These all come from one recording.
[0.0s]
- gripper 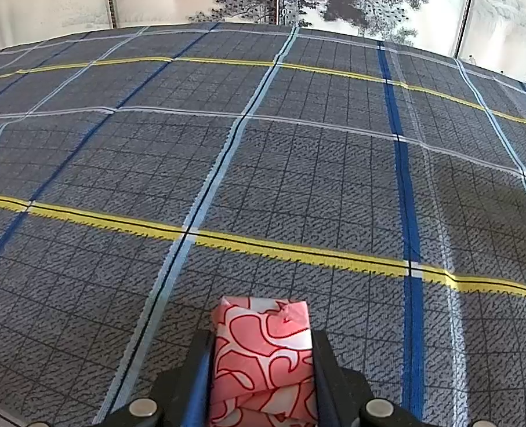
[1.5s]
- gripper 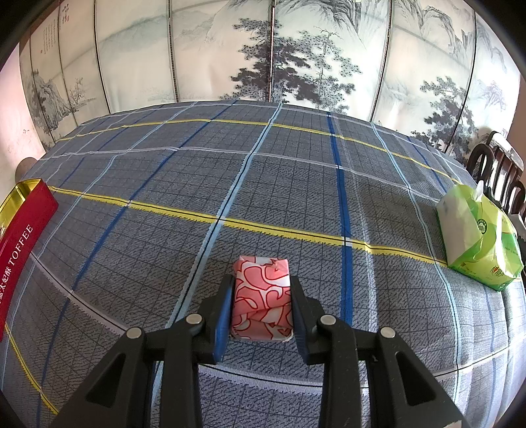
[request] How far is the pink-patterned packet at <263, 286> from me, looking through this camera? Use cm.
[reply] 10.4
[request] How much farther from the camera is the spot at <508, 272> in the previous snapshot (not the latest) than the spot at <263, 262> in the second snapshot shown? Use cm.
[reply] 3.4
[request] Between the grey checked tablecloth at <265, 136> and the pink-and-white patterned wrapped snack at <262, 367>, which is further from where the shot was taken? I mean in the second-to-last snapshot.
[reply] grey checked tablecloth
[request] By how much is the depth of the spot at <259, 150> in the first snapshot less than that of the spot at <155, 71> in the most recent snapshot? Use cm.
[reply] 48.4
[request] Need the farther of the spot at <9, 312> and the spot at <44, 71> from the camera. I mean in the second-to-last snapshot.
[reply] spot at <44, 71>
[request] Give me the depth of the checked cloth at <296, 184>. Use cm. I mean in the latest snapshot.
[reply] 19.6
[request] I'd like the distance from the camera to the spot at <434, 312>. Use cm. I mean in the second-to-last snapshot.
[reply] 13.5
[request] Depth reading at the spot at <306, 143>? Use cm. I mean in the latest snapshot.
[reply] 25.9
